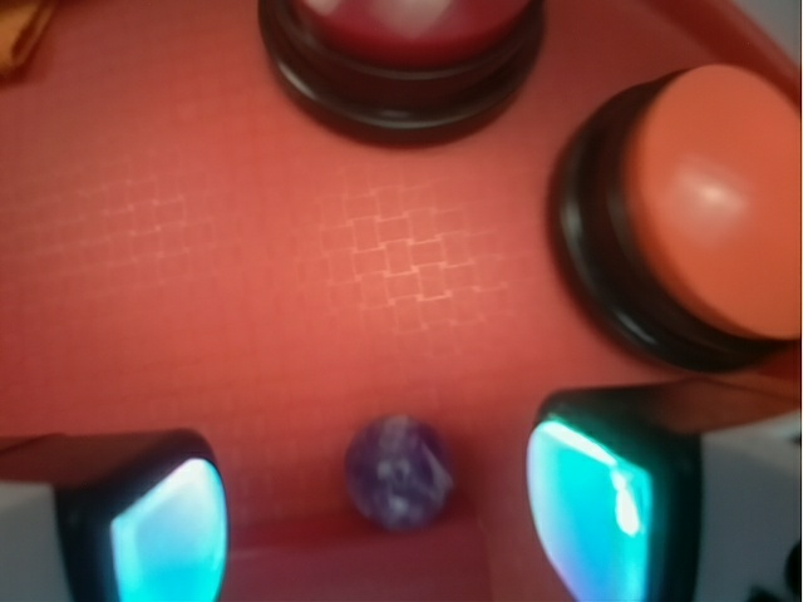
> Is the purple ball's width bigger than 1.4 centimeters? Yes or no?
Yes
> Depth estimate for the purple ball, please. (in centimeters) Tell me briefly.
Estimated at 9 centimeters.
